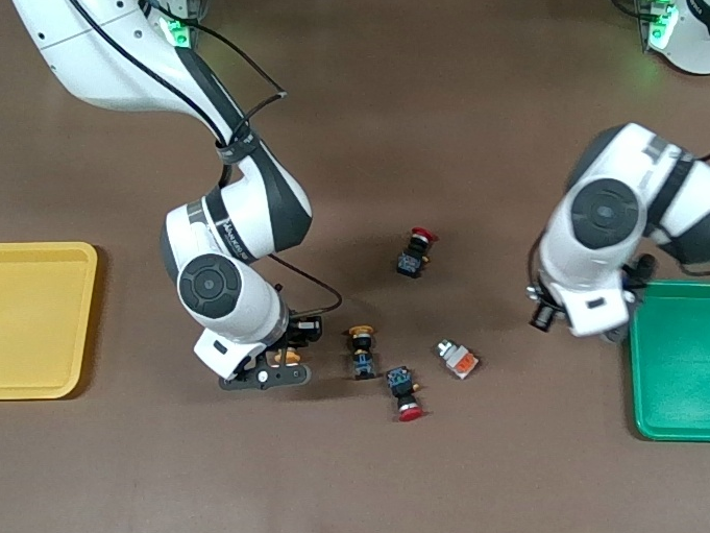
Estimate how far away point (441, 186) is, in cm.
119.2
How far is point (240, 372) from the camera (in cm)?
89.9
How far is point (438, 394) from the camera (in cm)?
106.4
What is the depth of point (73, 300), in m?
1.117
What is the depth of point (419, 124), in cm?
122.9
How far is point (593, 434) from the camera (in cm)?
104.0
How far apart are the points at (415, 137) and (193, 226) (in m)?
0.550
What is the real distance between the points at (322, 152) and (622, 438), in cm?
70.1
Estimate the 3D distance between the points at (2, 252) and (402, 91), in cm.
74.2
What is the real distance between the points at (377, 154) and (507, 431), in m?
0.532
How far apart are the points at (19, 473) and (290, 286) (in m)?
0.496
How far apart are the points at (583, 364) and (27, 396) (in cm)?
86.9
